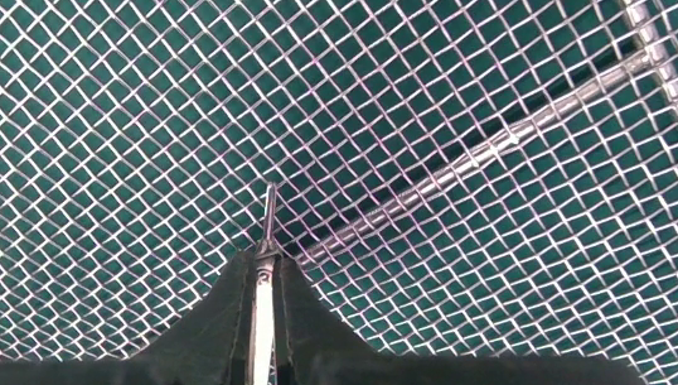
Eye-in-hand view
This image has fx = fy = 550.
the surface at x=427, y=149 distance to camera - 5.3 in
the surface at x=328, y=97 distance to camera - 5.0 in
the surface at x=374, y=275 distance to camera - 6.0 in
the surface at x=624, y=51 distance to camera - 4.9 in
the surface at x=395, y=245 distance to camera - 5.8 in
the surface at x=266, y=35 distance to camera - 4.7 in
